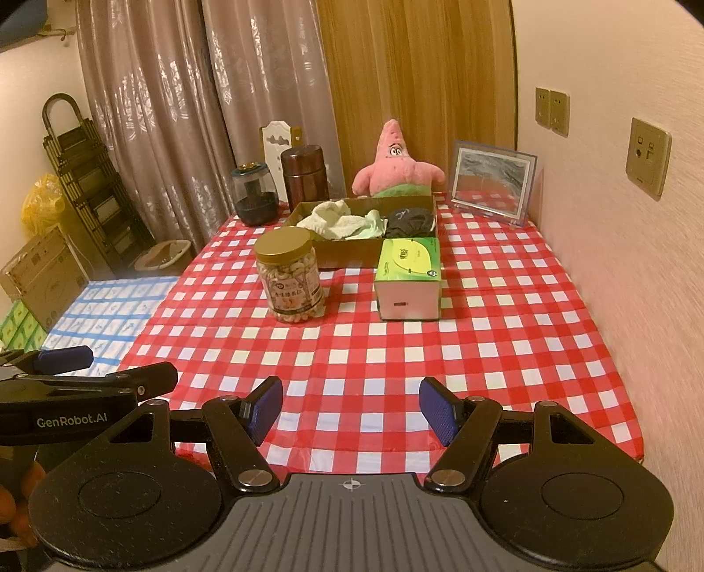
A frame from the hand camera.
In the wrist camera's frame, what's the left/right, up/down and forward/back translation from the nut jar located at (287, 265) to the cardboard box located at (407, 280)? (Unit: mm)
right: 177mm, down: 26mm, back: 27mm
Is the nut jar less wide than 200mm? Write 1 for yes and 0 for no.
1
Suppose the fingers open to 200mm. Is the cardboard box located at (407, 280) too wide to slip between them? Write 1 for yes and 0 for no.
0
